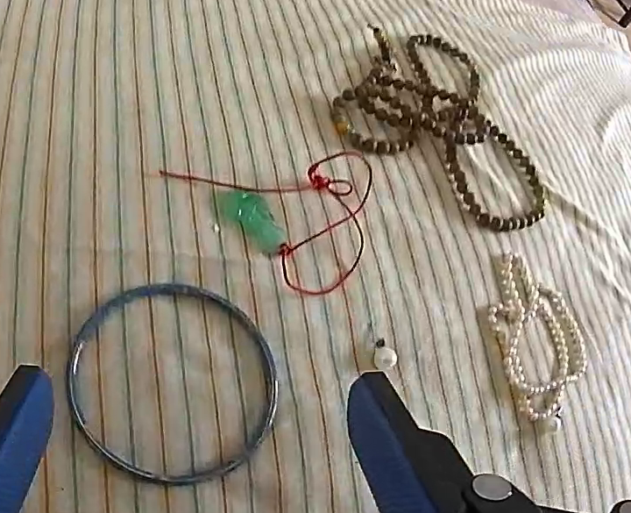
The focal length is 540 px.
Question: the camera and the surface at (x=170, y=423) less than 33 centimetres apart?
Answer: yes

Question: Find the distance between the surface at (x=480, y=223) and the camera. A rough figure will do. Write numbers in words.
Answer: twenty-six centimetres

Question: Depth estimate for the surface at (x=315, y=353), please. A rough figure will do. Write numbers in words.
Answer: twenty centimetres

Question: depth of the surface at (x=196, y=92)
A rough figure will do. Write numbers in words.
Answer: twenty-four centimetres

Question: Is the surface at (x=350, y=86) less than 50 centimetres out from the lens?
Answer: yes

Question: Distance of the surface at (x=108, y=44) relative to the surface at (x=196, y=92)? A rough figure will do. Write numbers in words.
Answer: five centimetres

